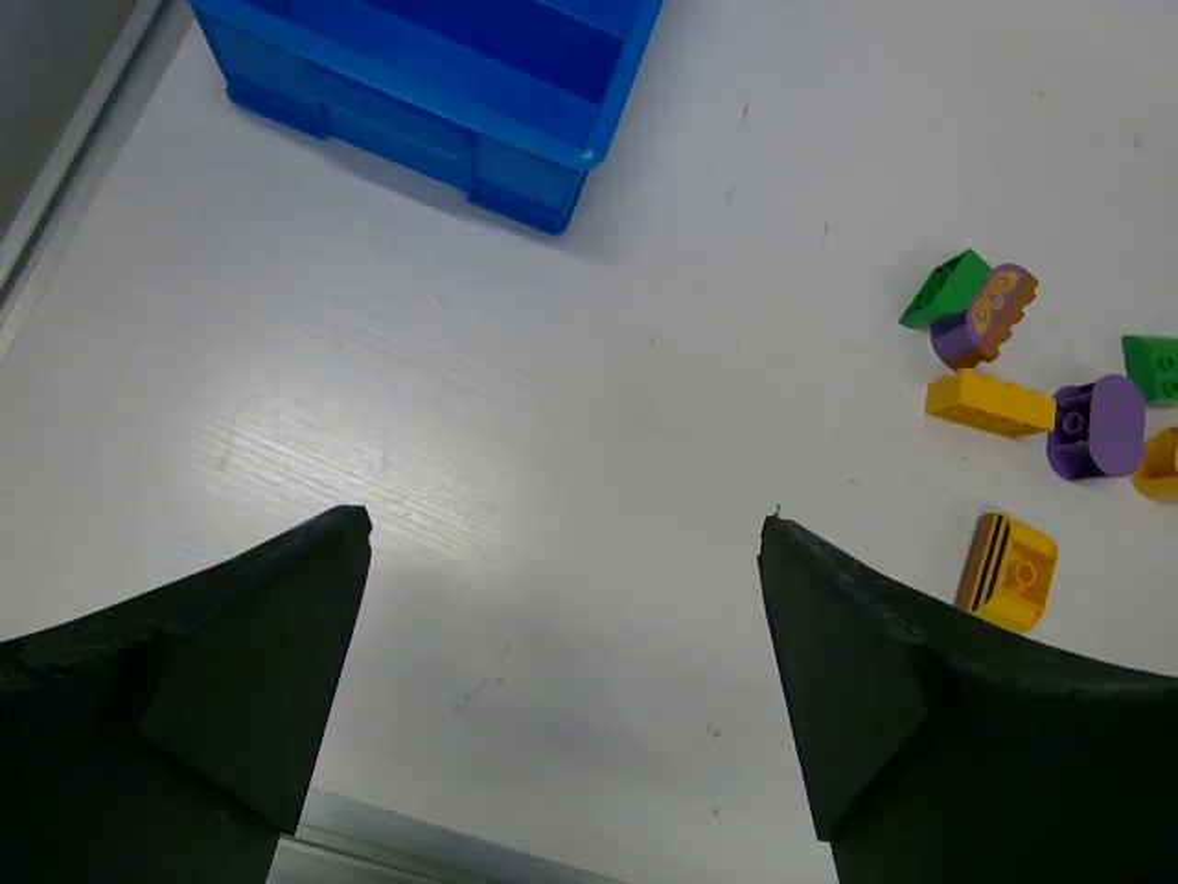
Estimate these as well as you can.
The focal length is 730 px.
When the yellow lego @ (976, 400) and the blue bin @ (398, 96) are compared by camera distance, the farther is the yellow lego.
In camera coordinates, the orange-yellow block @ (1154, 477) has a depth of 446 mm.
